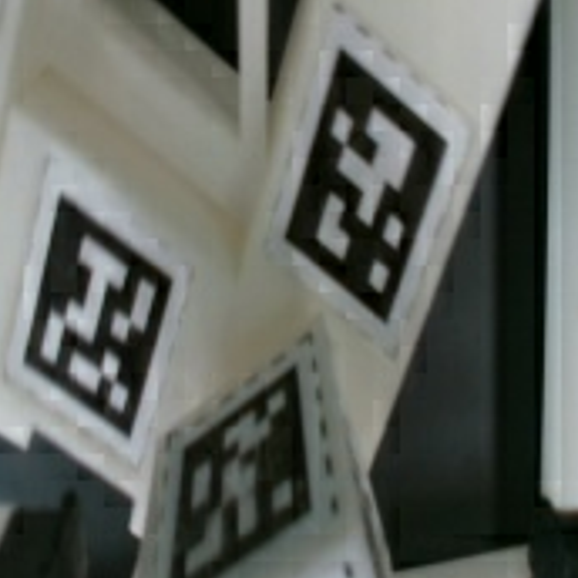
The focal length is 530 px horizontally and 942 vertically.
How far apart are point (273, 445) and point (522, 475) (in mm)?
178

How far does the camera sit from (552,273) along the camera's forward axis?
0.20 metres

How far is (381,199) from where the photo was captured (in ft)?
0.29

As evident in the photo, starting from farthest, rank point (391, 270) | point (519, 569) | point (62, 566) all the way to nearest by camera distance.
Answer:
point (519, 569) → point (391, 270) → point (62, 566)

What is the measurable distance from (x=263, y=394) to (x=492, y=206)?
13.8cm

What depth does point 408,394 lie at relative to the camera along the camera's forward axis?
209mm

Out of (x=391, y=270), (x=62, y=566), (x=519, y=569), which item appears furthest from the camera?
(x=519, y=569)

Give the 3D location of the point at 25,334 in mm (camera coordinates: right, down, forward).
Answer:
(-45, 4, 89)

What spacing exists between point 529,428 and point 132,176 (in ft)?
0.59

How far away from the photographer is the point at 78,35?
87 millimetres

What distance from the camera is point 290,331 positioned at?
9.2 cm

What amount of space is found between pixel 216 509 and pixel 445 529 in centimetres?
17.3

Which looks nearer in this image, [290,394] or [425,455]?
[290,394]

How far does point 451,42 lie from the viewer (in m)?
0.08

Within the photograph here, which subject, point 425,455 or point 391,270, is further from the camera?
point 425,455

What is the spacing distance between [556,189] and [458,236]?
3.5cm

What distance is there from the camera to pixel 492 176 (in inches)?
7.53

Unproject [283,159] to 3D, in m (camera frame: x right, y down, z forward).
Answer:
(-0.001, -0.012, 0.085)

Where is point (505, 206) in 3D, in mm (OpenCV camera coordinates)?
(78, -17, 194)

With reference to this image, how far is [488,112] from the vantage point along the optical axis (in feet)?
0.28

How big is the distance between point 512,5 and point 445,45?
0.034ft

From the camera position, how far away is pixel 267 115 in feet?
0.30
